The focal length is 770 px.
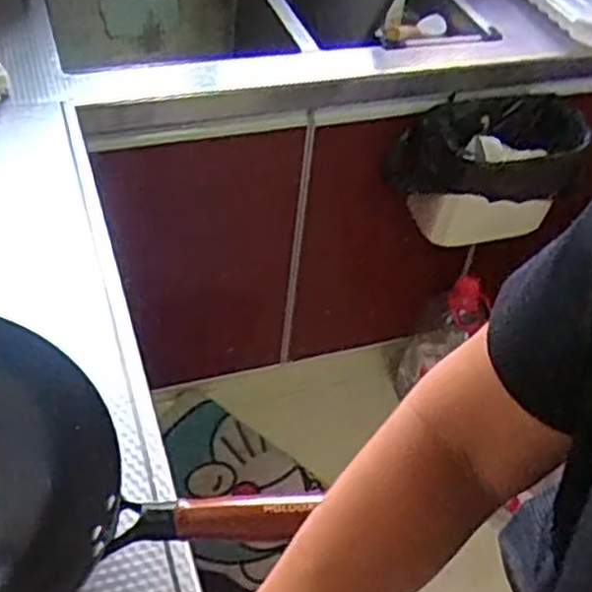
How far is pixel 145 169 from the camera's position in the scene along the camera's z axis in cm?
124.9

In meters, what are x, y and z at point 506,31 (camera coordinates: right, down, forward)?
(0.392, -0.493, 1.450)

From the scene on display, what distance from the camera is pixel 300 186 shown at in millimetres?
1429

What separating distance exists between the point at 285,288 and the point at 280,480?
1.322ft

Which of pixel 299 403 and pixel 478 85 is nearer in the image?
pixel 478 85

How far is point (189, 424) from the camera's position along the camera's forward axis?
5.542 feet

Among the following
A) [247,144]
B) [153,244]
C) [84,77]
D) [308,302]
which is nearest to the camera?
[84,77]

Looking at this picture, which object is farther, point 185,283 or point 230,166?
point 185,283

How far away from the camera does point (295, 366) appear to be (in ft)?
5.807

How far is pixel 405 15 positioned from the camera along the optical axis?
1.542 metres

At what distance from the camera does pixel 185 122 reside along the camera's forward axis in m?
1.180

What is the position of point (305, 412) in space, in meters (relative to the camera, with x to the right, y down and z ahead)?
(0.023, 0.268, 1.769)

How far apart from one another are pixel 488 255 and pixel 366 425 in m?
0.487

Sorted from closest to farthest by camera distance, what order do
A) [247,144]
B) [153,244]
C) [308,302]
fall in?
[247,144] < [153,244] < [308,302]

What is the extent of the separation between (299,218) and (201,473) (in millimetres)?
562

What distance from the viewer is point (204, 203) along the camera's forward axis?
137.2cm

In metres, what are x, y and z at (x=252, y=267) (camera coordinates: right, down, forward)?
(-0.088, -0.058, 1.557)

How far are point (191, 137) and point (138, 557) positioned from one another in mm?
761

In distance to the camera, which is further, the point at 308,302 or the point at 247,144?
the point at 308,302

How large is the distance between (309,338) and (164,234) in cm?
47.9

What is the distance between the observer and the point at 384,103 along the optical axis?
132.3cm

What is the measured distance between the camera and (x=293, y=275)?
160.7cm

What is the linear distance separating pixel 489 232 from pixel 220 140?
0.532m
